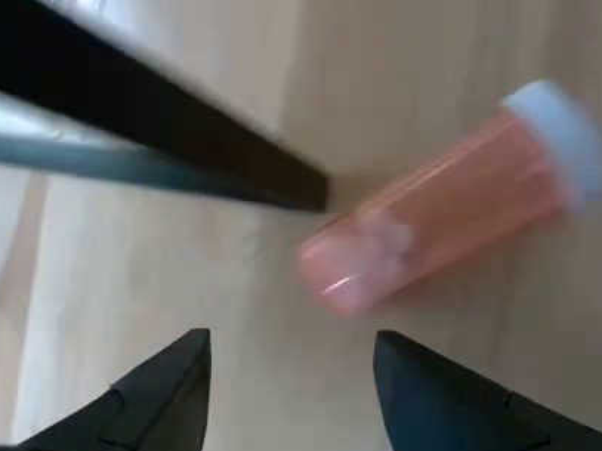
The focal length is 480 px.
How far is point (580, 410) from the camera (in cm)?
10.5
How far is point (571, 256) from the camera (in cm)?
10.6
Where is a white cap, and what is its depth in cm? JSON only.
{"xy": [558, 120], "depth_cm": 10.6}
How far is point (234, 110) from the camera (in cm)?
14.2
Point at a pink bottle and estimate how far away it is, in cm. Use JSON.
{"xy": [525, 169], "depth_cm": 10.9}
